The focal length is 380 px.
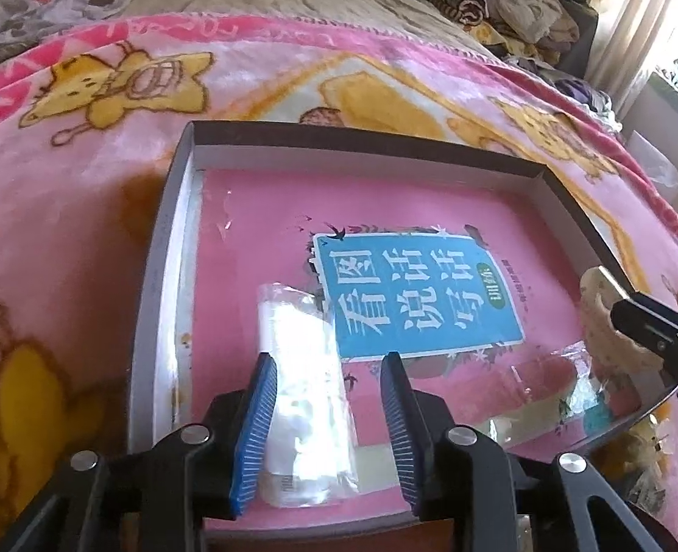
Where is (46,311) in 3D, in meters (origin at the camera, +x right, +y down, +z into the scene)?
(-0.149, 0.019, 0.149)

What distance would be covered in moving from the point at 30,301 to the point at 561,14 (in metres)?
2.05

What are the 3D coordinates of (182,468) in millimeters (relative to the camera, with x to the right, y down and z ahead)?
(-31, 38, 63)

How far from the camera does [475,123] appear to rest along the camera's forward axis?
1.319ft

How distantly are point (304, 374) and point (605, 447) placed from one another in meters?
0.20

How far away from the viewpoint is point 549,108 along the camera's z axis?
0.54 metres

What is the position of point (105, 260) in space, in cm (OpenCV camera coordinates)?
(-12.8, -0.8, 17.8)

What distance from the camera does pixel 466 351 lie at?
0.645ft

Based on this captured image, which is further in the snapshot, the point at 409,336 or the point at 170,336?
the point at 409,336

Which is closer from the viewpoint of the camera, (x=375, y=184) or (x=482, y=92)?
(x=375, y=184)

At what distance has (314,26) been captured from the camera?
1.697ft

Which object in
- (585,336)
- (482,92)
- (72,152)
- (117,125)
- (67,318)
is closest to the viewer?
(67,318)

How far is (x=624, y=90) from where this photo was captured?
3.856 ft

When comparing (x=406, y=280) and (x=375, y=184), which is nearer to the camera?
(x=406, y=280)

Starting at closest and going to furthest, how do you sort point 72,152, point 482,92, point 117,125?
point 72,152
point 117,125
point 482,92

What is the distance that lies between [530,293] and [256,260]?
183mm

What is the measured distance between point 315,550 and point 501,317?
16.7 cm

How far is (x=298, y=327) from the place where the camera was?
17.1 cm

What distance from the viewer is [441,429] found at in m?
0.08

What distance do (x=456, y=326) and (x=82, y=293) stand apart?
0.673 feet

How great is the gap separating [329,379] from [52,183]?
0.23 m

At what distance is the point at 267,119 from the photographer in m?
0.30

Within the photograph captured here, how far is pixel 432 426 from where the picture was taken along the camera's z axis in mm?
81
